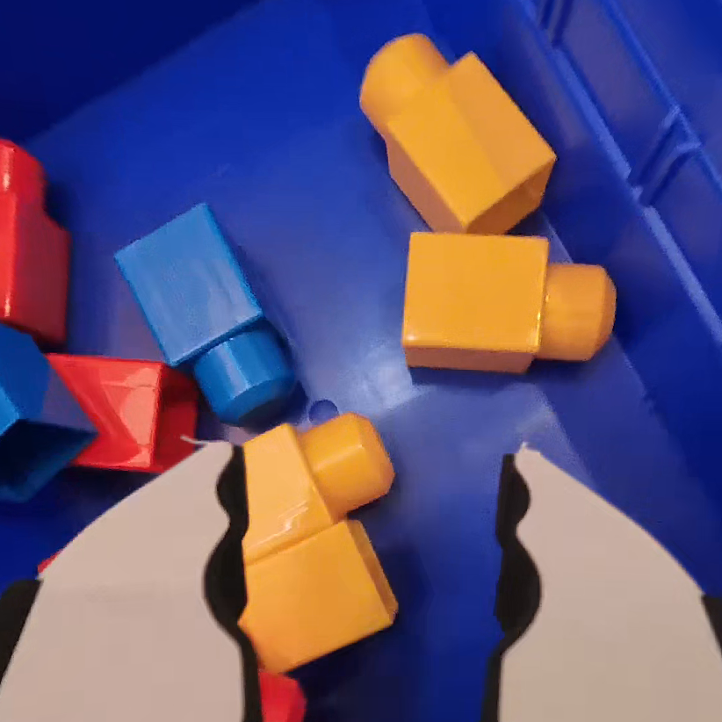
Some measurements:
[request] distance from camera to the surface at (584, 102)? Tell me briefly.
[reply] Maybe 18.9 cm.
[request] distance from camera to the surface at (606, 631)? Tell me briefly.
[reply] Maybe 8.0 cm.
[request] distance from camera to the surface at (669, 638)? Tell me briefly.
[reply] Maybe 7.9 cm.
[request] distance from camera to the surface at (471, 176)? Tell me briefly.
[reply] Maybe 20.7 cm.
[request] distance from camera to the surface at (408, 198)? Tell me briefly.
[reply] Maybe 23.6 cm.
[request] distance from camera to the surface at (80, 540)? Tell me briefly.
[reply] Maybe 9.6 cm.
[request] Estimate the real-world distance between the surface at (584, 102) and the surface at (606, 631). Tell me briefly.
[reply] ~14.6 cm
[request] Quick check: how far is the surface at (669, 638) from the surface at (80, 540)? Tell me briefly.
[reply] Close to 7.8 cm.
